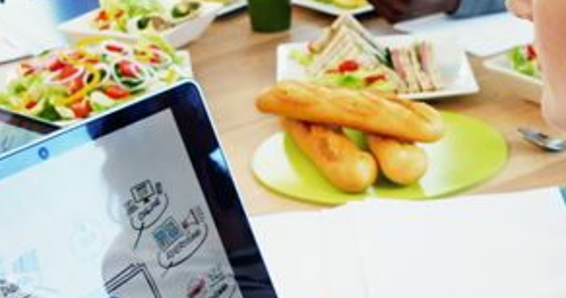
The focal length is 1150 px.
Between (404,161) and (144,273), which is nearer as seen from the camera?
(144,273)

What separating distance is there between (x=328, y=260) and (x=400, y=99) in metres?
0.34

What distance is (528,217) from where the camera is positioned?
1.21m

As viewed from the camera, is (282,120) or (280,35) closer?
(282,120)

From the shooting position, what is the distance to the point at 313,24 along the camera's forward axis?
74.7 inches

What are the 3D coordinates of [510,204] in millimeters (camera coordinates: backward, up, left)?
(-1243, -60, -249)

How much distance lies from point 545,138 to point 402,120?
7.5 inches

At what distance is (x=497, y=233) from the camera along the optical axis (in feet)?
3.90

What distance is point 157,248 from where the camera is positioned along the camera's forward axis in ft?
3.04

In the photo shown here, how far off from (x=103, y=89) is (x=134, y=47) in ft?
0.47

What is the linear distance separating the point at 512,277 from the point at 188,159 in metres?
0.35

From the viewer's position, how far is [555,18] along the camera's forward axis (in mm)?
720

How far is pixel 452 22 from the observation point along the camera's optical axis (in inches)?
72.7

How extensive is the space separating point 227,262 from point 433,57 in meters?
0.70

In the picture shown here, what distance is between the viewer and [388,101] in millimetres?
1400

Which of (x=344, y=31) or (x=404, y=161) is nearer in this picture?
(x=404, y=161)

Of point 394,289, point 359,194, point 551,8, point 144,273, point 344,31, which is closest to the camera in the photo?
point 551,8

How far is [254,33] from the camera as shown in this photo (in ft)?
6.11

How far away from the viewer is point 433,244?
118 cm

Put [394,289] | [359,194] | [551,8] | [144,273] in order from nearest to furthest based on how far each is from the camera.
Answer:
1. [551,8]
2. [144,273]
3. [394,289]
4. [359,194]

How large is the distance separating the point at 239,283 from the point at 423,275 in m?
0.23

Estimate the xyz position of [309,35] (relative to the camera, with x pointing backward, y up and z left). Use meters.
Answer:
(-1.83, 0.18, -0.04)

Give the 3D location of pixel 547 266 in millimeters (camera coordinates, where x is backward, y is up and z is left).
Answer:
(-1117, -115, -260)
